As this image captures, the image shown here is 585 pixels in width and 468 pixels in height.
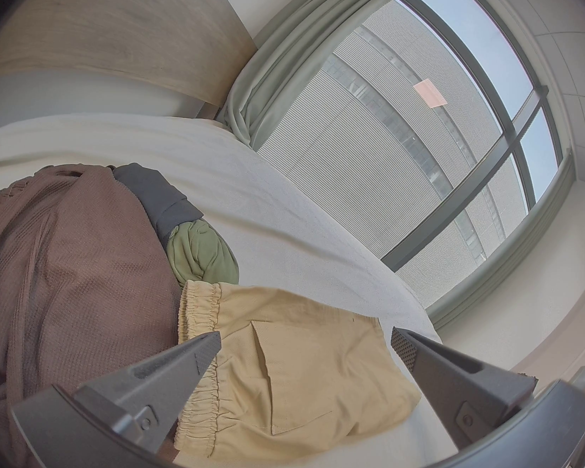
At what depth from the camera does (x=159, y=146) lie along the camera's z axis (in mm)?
372

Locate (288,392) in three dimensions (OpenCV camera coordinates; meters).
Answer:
(-0.006, 0.149, 0.137)

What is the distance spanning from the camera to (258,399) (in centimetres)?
12.3

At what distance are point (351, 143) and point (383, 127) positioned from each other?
0.24m

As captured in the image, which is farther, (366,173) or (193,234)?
(366,173)

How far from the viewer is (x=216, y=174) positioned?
0.47m

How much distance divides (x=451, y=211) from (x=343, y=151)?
92.6 cm

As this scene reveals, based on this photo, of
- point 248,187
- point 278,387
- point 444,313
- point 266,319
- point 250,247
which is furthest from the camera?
point 444,313

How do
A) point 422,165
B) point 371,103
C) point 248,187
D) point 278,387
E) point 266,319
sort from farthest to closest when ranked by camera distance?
point 422,165 → point 371,103 → point 248,187 → point 266,319 → point 278,387

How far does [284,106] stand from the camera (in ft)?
2.98

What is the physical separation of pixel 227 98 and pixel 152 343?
1083 millimetres

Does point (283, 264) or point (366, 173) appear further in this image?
point (366, 173)

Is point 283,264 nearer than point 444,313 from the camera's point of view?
Yes

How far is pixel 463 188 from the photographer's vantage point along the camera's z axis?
1037mm

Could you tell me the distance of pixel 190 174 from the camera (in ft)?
1.27

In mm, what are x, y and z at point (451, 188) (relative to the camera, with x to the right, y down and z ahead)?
(1228, -369, 1106)

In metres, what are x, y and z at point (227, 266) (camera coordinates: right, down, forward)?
(-0.087, 0.043, 0.237)

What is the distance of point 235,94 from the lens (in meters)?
0.79

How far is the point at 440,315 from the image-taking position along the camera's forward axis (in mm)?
1307

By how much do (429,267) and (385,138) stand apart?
109.1 centimetres

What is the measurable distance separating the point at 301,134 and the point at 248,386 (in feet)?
4.02

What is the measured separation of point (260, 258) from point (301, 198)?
2.062ft

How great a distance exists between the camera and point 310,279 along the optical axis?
420 mm
